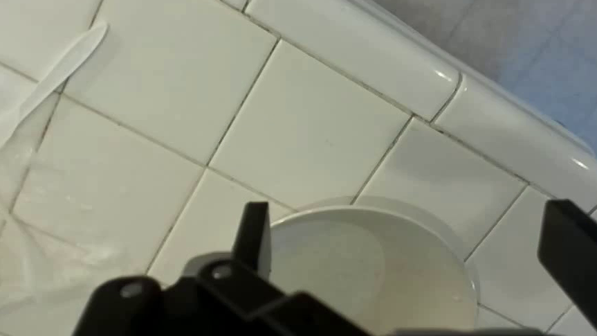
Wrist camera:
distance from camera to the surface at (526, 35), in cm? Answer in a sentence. Measured from the camera, the surface at (526, 35) is 121.3 cm away.
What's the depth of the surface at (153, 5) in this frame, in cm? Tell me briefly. The surface at (153, 5) is at a depth of 33.7 cm.
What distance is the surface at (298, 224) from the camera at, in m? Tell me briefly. The surface at (298, 224) sits 0.379 m from the camera.
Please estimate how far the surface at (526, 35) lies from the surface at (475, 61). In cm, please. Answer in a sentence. The actual distance between the surface at (526, 35) and the surface at (475, 61) is close to 13.2 cm.
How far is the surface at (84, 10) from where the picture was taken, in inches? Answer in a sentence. The camera is separated from the surface at (84, 10) by 13.3 in.
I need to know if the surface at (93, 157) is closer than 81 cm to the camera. yes
